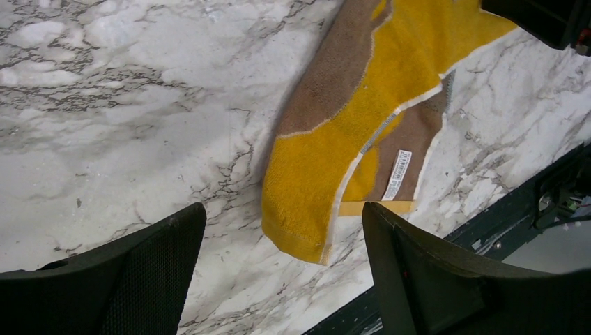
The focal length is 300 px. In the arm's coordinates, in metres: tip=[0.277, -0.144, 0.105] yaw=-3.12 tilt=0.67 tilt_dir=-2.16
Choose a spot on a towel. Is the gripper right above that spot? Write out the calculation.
Towel: at (359, 122)
Spot straight below the gripper: (235, 157)
Gap right in the picture ≈ 0.105 m
Gap up in the picture ≈ 0.020 m
Picture right, in the arm's axes = (cos(yaw), sin(yaw)) = (cos(-3.12), sin(-3.12)) = (-1.000, -0.022)
Picture up, in the arm's axes = (-sin(yaw), cos(yaw)) = (0.022, -1.000)
Move = gap right * picture right + gap up * picture up = 0.105 * (-1.000, -0.022) + 0.020 * (0.022, -1.000) = (-0.105, -0.022) m
Goal = tip + move = (0.277, -0.144) + (-0.105, -0.022) = (0.172, -0.166) m
Distance to move = sqrt((-0.105)^2 + (-0.022)^2) = 0.107 m
Lined up (within 0.02 m)? 0.107 >= 0.02, so no
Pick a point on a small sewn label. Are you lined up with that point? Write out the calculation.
Small sewn label: at (403, 160)
Spot straight below the gripper: (235, 157)
Gap right in the picture ≈ 0.163 m
Gap up in the picture ≈ -0.022 m
Picture right, in the arm's axes = (cos(yaw), sin(yaw)) = (cos(-3.12), sin(-3.12)) = (-1.000, -0.022)
Picture up, in the arm's axes = (-sin(yaw), cos(yaw)) = (0.022, -1.000)
Move = gap right * picture right + gap up * picture up = 0.163 * (-1.000, -0.022) + (-0.022) * (0.022, -1.000) = (-0.163, 0.018) m
Goal = tip + move = (0.277, -0.144) + (-0.163, 0.018) = (0.114, -0.126) m
Distance to move = sqrt((-0.163)^2 + 0.018^2) = 0.164 m
Lined up (within 0.02 m)? 0.164 >= 0.02, so no
